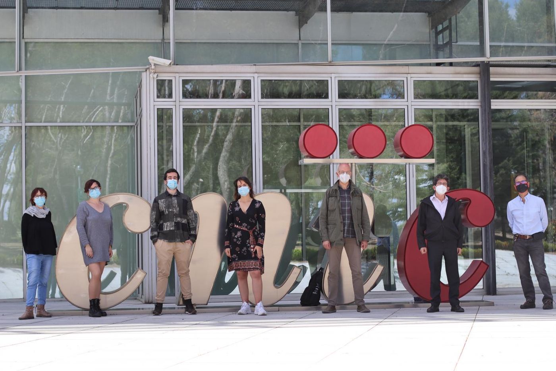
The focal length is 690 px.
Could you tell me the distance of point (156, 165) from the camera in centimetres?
1030

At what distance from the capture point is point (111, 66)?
11391mm

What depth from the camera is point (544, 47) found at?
11.1 meters

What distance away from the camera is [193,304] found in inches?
348

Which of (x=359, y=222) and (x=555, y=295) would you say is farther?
(x=555, y=295)

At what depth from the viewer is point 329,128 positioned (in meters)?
8.95

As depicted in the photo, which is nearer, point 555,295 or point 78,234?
point 78,234

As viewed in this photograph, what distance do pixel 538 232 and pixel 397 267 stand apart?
1.86 m

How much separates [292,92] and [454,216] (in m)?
3.45

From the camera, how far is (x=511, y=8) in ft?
36.5

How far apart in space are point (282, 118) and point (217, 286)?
2750mm

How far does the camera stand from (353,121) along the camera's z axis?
35.6 feet

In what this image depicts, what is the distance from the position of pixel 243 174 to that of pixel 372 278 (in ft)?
8.67

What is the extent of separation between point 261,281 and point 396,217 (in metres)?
3.06

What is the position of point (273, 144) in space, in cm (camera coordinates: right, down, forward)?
(-6, -63, 1064)

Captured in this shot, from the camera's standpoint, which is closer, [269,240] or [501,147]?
[269,240]

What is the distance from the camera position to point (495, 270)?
10898mm

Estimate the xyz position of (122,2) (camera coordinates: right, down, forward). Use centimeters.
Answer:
(-247, -291, 1102)

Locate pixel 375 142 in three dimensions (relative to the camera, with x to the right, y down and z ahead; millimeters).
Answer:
(1254, -554, 8969)

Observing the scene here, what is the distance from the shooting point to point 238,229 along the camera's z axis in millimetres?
8539

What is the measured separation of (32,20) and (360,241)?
21.3 feet
